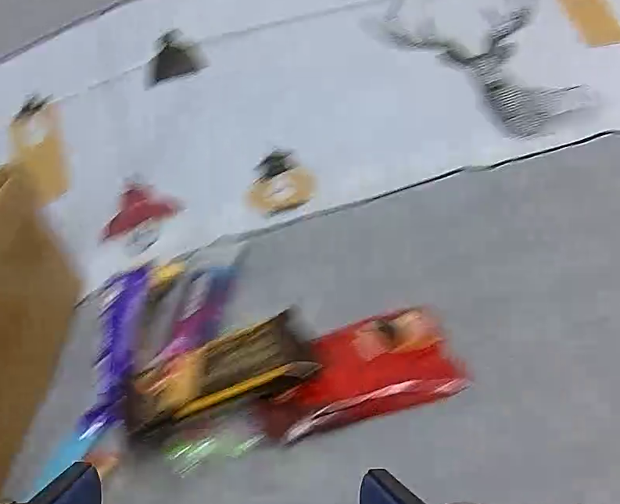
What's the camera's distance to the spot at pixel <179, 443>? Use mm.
298
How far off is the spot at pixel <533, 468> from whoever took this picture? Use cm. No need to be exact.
23
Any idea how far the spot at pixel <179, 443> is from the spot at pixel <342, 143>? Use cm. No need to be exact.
32
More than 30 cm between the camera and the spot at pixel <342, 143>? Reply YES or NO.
YES
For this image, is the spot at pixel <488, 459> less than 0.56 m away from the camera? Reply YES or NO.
YES
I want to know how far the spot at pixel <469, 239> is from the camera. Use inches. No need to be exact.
15
